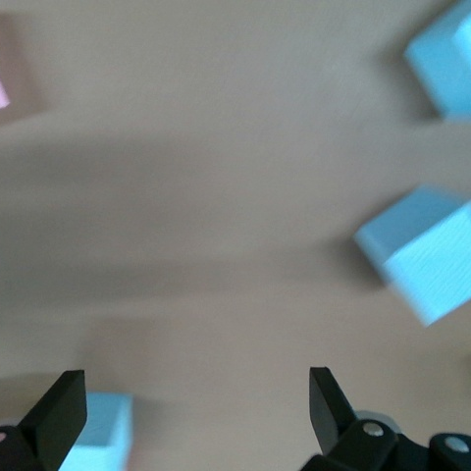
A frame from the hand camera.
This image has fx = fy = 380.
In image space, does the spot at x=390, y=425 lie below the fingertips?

yes

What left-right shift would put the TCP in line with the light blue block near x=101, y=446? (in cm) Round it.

8 cm to the left

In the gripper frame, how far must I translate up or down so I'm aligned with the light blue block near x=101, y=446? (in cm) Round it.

12 cm down

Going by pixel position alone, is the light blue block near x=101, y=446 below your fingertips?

yes

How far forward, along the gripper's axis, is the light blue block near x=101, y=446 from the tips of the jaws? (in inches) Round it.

5 in

